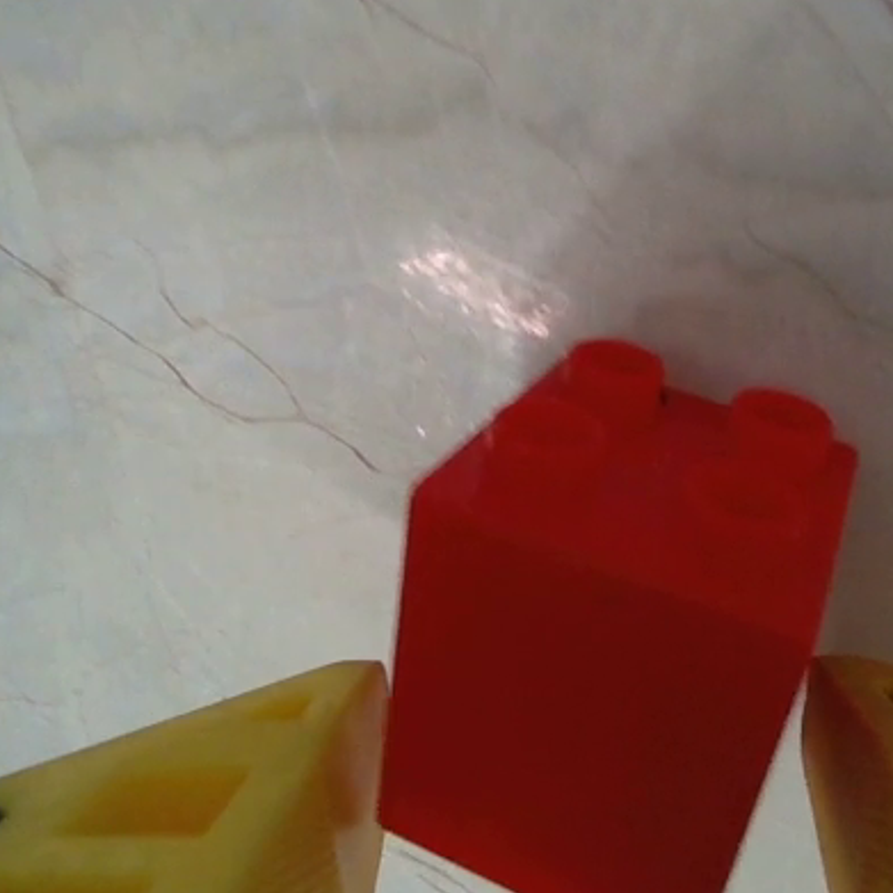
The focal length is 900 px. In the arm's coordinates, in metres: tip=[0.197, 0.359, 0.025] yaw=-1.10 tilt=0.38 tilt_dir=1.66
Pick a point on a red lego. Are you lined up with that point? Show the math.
Red lego: pixel (620, 562)
Where the gripper would land: (595, 709)
Offset right in the image ≈ 0.009 m
Offset up in the image ≈ 0.028 m
Image right, in the arm's axes = (cos(yaw), sin(yaw)) = (cos(-1.10), sin(-1.10)) = (0.454, -0.891)
Image up, in the arm's axes = (-sin(yaw), cos(yaw)) = (0.891, 0.454)
Move = offset right × image right + offset up × image up = 0.009 × (0.454, -0.891) + 0.028 × (0.891, 0.454) = (0.029, 0.005) m
Goal = tip + move = (0.197, 0.359) + (0.029, 0.005) = (0.226, 0.364) m
Length of the move = √(0.029² + 0.005²) = 0.029 m
Lined up (within 0.02 m)? 0.029 ≥ 0.02, so no
